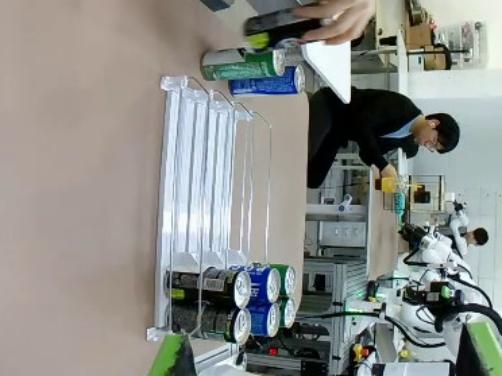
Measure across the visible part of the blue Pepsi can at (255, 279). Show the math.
Actual size ~ 5.6 cm
Edge pixels: (255, 264), (255, 302)
Apparent size = 302 - 264 = 38 px
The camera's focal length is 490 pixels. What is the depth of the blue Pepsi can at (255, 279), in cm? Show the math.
Distance = focal length * actual size / apparent size = 490 * 5.6 / 38 = 72.2 cm
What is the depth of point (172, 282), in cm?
68.0
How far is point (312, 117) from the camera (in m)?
2.82
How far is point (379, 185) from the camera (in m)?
2.57
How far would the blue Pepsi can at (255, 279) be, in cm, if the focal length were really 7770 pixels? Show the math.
Distance = focal length * actual size / apparent size = 7770 * 5.6 / 38 = 1145.1 cm
